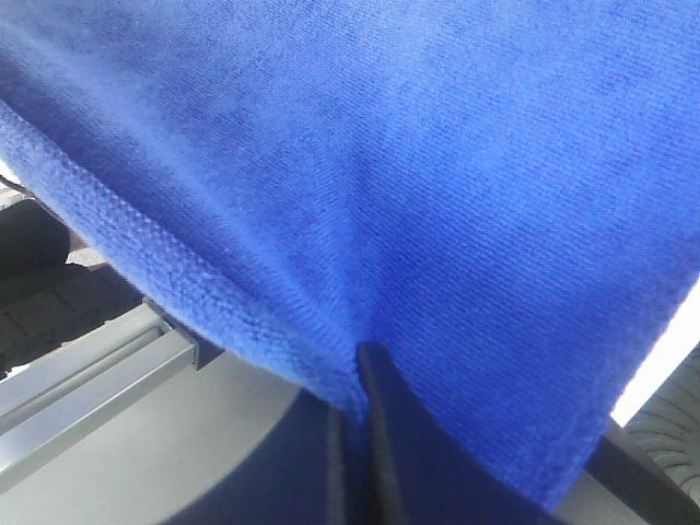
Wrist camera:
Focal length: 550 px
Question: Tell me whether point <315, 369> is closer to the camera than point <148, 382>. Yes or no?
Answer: Yes.

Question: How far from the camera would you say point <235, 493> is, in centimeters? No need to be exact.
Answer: 7

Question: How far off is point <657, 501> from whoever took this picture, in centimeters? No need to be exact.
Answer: 25

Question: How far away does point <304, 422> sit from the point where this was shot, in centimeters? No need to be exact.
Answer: 8

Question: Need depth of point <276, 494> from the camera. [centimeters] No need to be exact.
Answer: 7

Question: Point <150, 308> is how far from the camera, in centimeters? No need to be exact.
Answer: 31

